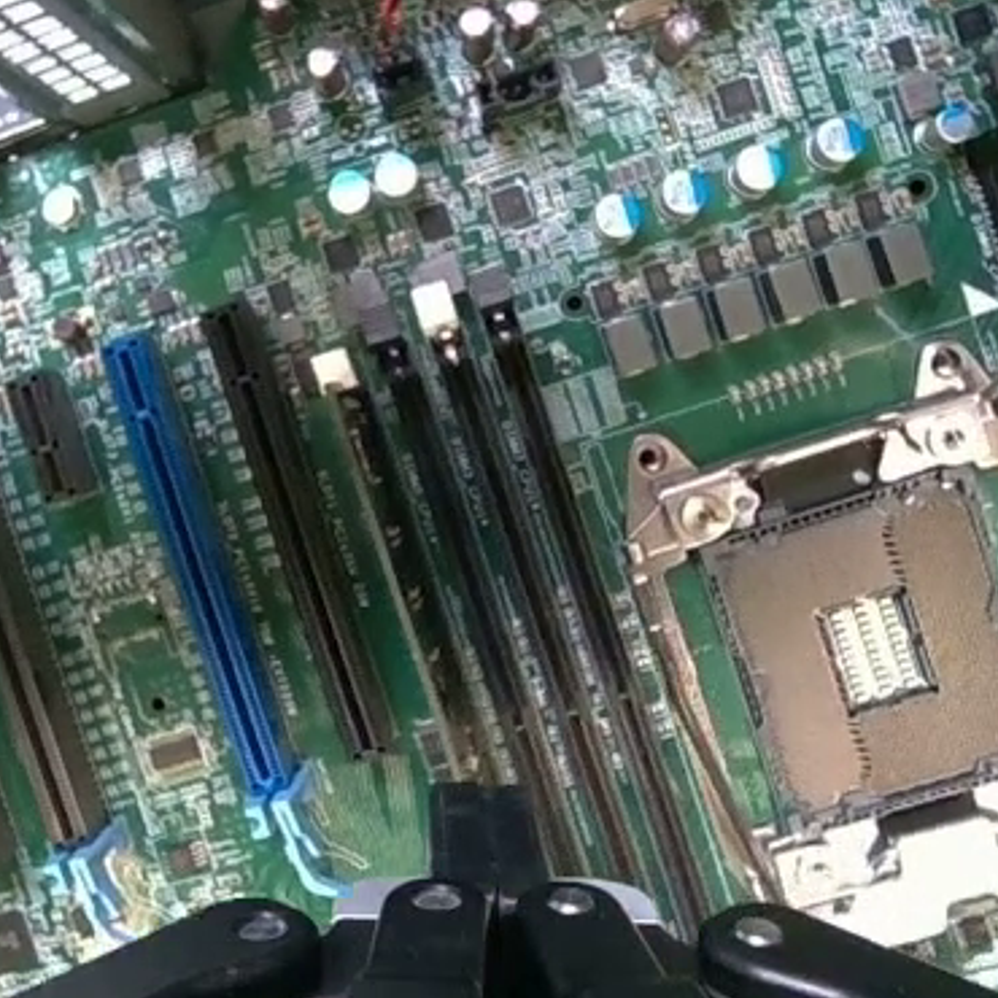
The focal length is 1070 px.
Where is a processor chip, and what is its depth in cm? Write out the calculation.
Location: (861, 605)
Edge pixels: (833, 505), (919, 803)
Size in the image = √((919 - 833)² + (803 - 505)²) = 310 px
True size ≈ 5.8 cm
Depth = focal length × true size / size in the image = 1070 × 5.8 / 310 = 20.0 cm
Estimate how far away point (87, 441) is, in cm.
21.2
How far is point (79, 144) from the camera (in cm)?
21.0
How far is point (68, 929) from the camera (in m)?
0.215
